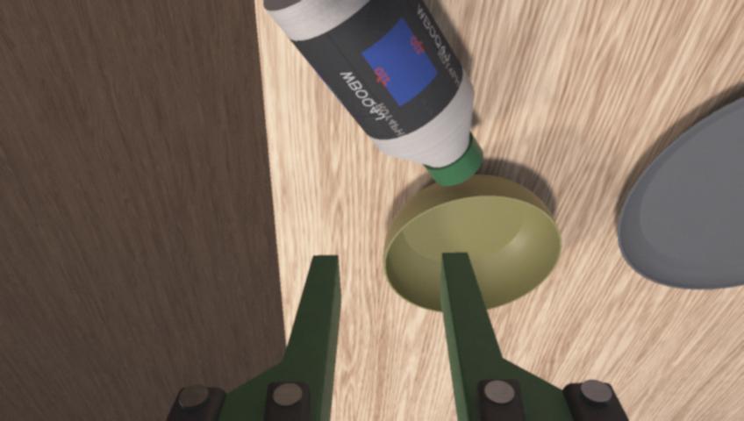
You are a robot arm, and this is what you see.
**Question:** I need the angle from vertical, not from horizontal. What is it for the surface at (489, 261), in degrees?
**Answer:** 46 degrees

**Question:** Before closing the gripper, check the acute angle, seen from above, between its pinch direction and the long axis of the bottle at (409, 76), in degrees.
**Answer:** 60 degrees

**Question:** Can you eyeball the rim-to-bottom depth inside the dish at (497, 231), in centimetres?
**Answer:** 3.3cm

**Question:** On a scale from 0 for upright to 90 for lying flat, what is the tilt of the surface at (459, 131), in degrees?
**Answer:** 45 degrees

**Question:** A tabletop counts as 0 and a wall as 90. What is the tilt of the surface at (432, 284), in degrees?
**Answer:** 66 degrees

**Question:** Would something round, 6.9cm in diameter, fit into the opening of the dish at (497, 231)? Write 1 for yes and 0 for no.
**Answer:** 1

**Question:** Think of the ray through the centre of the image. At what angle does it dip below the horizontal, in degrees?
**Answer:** 46 degrees

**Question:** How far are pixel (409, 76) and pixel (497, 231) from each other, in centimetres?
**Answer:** 17.2cm

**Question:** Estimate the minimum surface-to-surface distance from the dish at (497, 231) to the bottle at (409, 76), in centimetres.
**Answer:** 1.5cm

